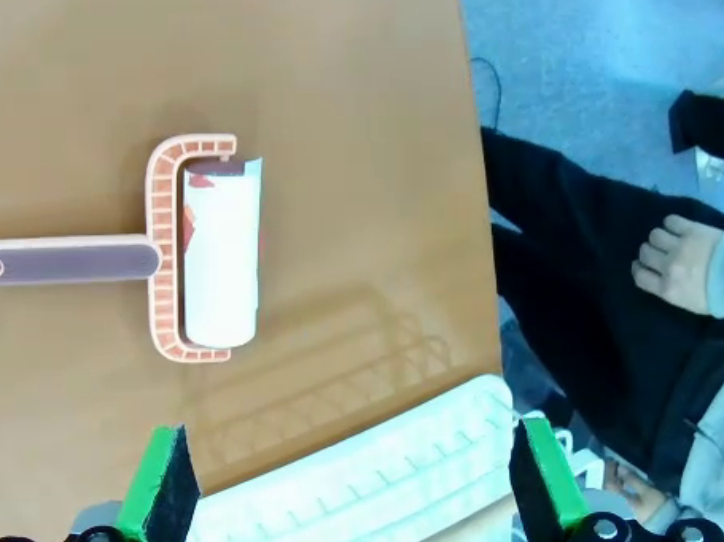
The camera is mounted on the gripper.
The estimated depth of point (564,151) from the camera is 60.8 in.
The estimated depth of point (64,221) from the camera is 11.8 in.
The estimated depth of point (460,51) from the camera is 14.7 in.
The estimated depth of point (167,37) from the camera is 11.5 in.
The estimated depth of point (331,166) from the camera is 14.3 in.
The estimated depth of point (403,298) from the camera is 16.6 in.
